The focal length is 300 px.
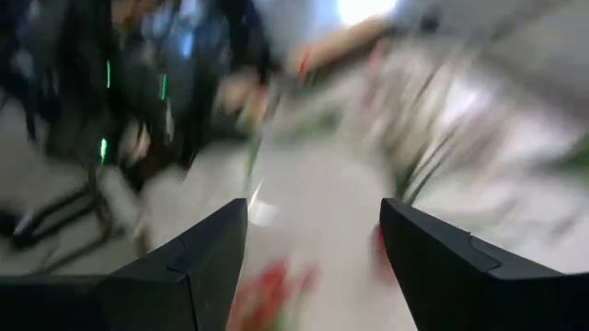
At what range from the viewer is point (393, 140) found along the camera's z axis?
0.550 m

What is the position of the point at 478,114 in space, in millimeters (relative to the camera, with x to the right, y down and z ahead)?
(334, -89, 537)

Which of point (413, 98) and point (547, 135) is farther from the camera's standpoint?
point (413, 98)

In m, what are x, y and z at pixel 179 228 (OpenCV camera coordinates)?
(-0.209, 0.119, 0.557)

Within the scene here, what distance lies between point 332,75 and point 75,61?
1.650 feet

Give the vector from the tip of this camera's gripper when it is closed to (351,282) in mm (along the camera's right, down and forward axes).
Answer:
(74, 153, 323)

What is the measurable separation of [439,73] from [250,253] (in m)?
0.511

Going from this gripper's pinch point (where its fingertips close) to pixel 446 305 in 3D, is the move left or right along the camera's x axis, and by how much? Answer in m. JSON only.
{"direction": "right", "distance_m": 0.026}

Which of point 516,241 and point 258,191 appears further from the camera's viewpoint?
point 258,191

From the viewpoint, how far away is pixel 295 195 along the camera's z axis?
0.536 m

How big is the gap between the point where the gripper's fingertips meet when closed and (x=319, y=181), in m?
0.432

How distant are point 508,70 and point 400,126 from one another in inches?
9.04

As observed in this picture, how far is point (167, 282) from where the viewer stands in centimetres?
5.3

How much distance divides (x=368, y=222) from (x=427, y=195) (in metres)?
0.103

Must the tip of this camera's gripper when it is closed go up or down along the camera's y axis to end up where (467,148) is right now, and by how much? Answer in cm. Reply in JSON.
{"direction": "up", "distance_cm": 4.5}

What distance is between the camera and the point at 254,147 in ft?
2.055

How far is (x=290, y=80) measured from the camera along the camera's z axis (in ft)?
2.279

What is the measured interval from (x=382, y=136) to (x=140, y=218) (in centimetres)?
49.6

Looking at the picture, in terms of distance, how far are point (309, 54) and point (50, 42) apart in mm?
528

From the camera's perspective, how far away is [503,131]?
0.507 m

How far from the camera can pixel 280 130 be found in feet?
2.067

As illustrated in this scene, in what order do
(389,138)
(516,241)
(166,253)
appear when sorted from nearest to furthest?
(166,253), (516,241), (389,138)

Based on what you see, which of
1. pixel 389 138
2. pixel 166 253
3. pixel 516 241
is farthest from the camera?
pixel 389 138

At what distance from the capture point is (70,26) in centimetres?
28.7

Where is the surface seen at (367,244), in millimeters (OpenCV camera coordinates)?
(114, 122, 458)

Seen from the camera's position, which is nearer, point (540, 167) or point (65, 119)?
point (65, 119)

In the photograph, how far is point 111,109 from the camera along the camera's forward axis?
339mm
